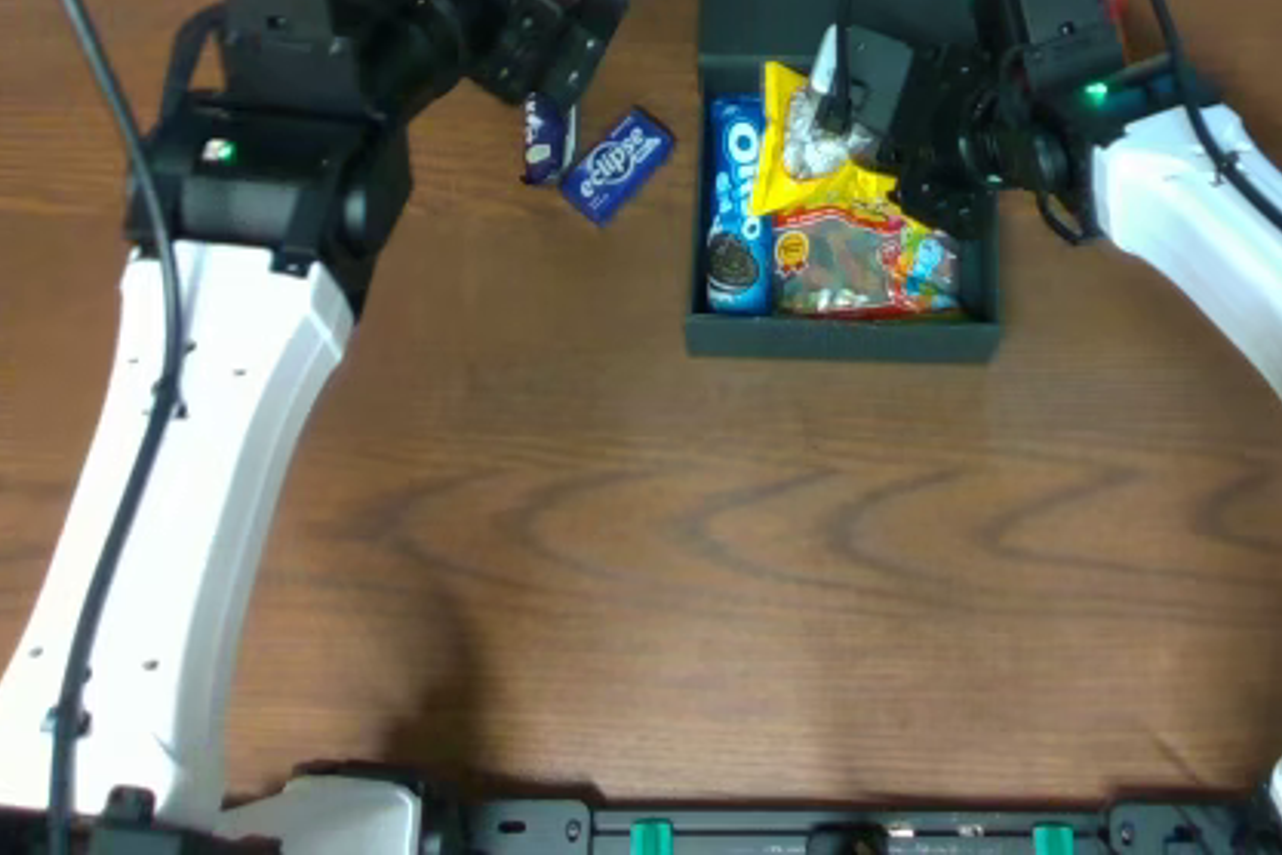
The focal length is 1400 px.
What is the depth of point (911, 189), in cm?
78.5
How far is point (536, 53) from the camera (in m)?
0.626
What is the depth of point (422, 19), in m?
0.570
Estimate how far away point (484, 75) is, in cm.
64.4
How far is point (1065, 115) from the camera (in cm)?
63.7
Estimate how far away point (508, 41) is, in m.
0.627
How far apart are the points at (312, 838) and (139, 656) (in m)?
0.188
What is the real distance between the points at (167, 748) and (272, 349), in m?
0.126
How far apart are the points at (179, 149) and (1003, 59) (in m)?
0.399
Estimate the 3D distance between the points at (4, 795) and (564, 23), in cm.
36.0
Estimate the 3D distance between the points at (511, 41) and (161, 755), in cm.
33.9
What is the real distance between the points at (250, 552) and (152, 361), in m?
0.069
